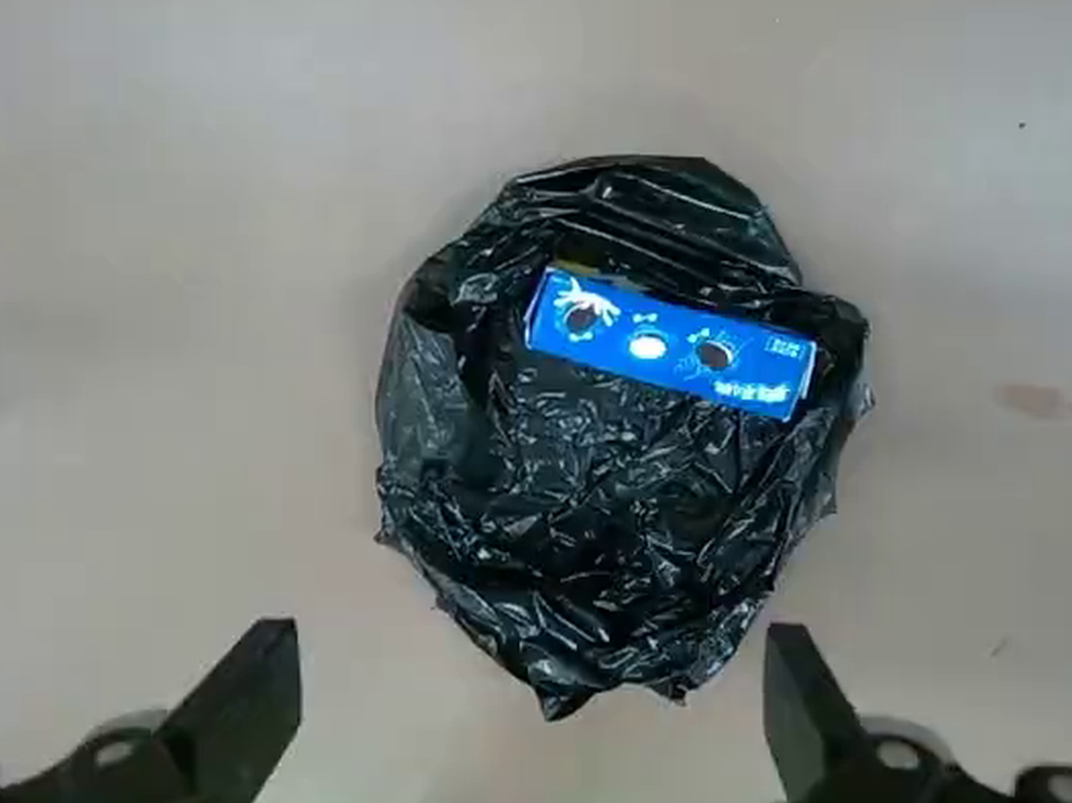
**Question:** Would a 18 centimeters slot accommodate the wrinkled black bag widthwise? (yes/no)
**Answer:** no

